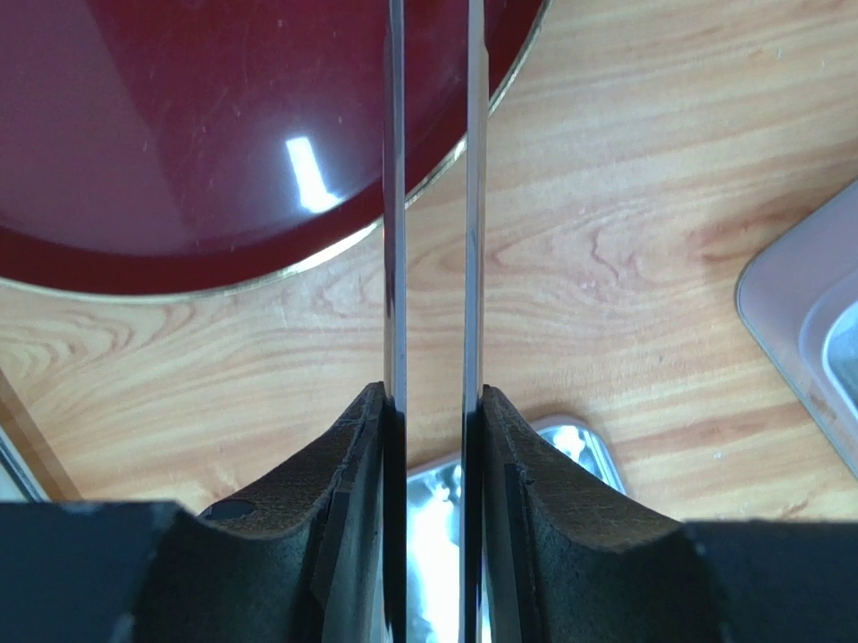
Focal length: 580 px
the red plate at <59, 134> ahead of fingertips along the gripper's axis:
10.4 centimeters
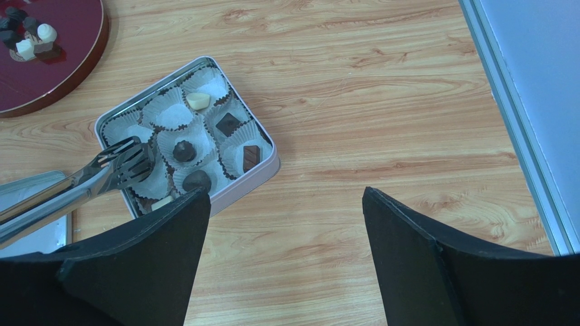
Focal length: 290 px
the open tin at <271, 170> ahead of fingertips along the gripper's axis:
14.5 centimeters
